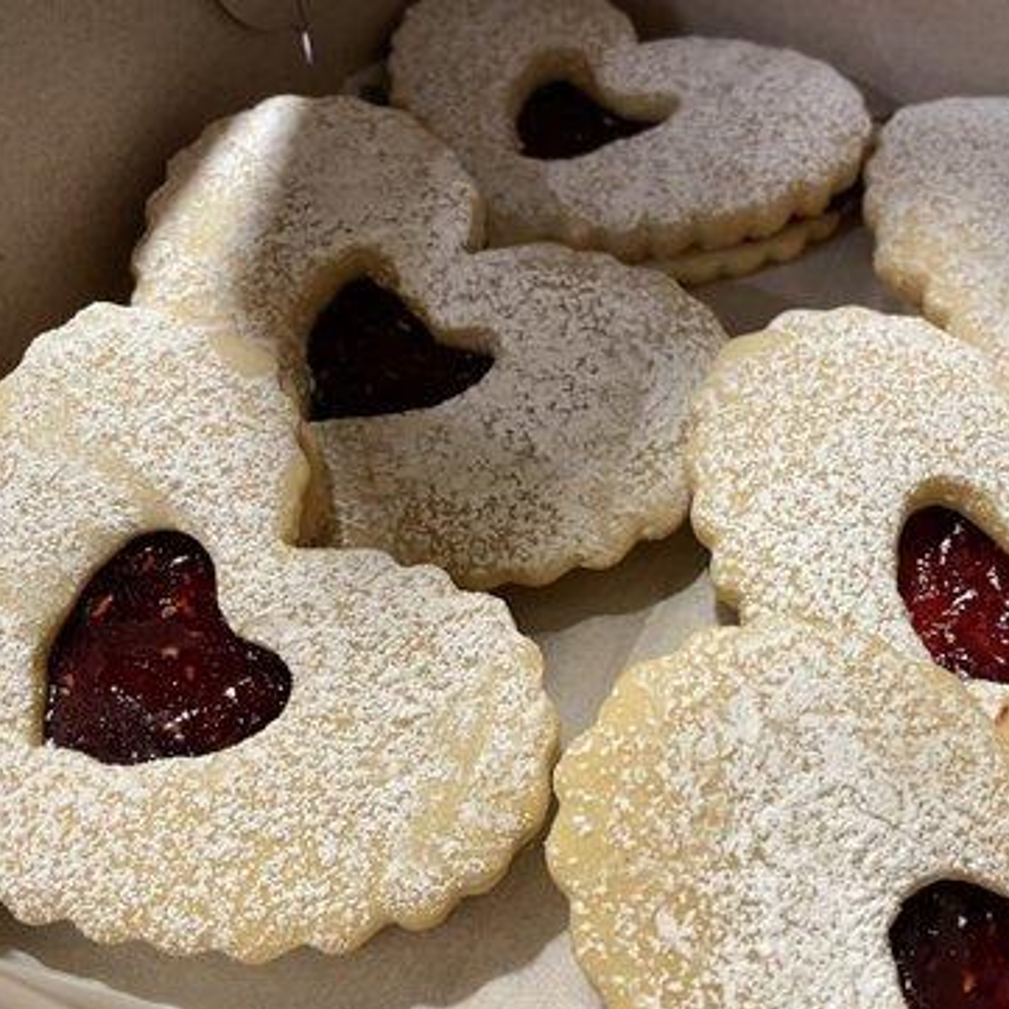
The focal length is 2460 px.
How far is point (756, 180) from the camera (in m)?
0.322
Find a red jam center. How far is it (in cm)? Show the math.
Position in the image: (157, 661)
Opposite edges: (68, 616), (269, 722)
Apparent size = √((269 − 68)² + (722 − 616)²) = 227 px
True size ≈ 2.6 cm
Distance from the camera = focal length × true size / apparent size = 2460 × 2.6 / 227 = 28.2 cm
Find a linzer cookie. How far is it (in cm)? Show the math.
Position in the image: (431, 345)
Opposite edges: (180, 155), (677, 524)
Apparent size = √((677 − 180)² + (524 − 155)²) = 619 px
True size ≈ 7.6 cm
Distance from the camera = focal length × true size / apparent size = 2460 × 7.6 / 619 = 30.2 cm
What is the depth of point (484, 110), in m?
0.333
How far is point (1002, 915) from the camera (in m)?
0.255
